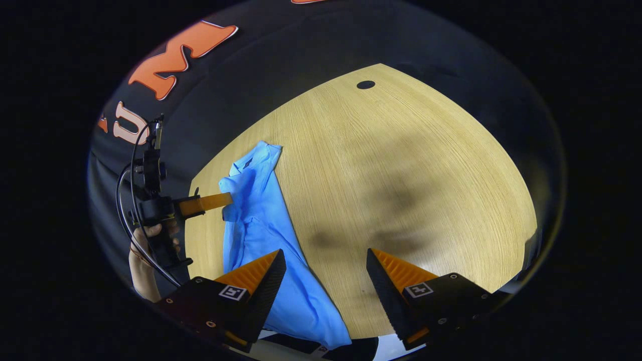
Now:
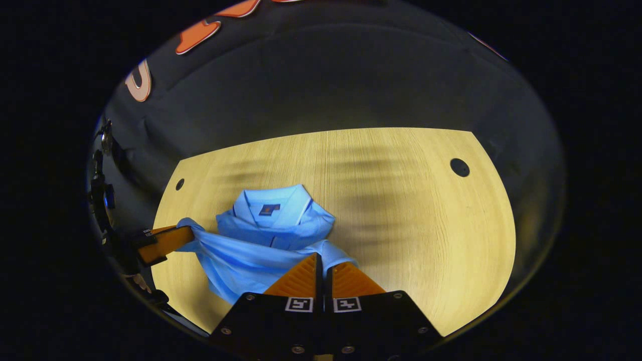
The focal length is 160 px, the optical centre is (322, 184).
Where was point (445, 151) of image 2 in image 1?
[353, 81]
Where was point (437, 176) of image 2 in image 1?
[345, 96]
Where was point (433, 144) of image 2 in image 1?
[343, 82]
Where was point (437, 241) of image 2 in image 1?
[352, 128]
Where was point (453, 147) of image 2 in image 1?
[361, 77]
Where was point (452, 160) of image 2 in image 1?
[359, 83]
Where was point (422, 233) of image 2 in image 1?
[338, 129]
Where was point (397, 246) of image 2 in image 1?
[321, 143]
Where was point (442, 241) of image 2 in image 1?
[357, 127]
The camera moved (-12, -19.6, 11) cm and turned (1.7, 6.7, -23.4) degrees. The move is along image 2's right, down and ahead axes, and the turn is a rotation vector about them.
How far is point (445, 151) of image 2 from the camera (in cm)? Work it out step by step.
In image 1: (353, 81)
Lens distortion: too large to triangulate
Depth ≈ 30.5 cm
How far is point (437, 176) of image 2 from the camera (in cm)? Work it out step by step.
In image 1: (345, 96)
Lens distortion: too large to triangulate
Depth ≈ 27.3 cm
